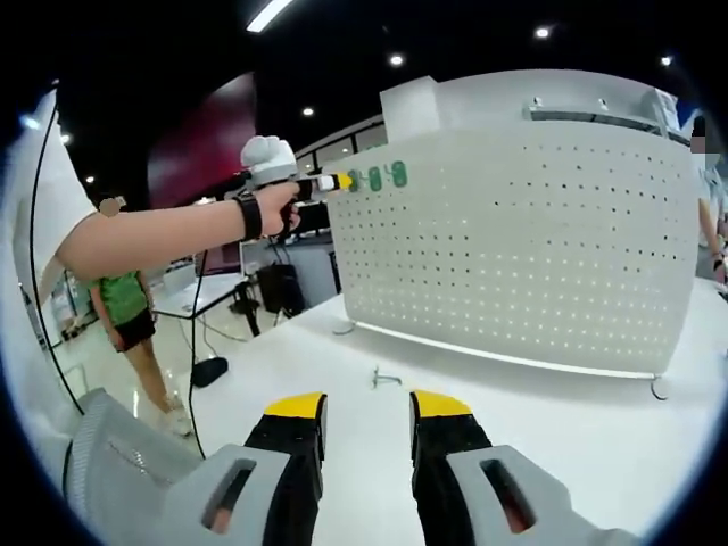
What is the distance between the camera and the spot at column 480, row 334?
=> It's roughly 369mm from the lens.
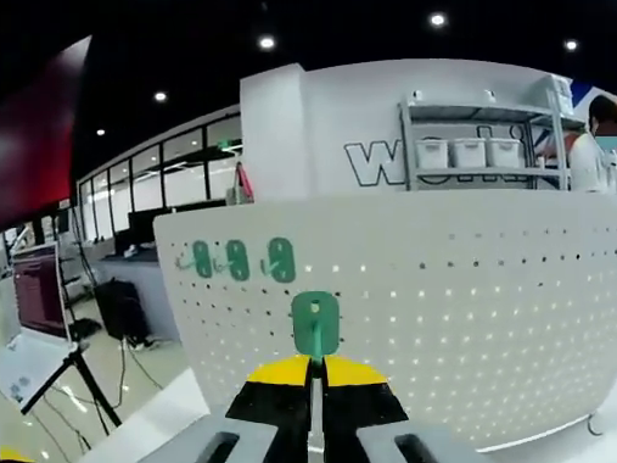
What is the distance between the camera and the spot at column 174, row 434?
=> It's roughly 306mm from the lens.
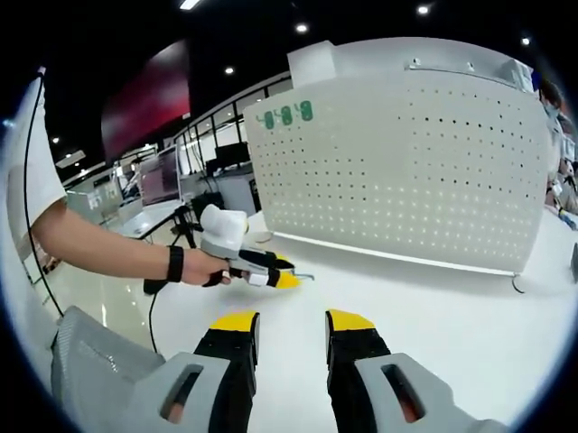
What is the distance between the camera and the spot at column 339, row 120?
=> It's roughly 315mm from the lens.
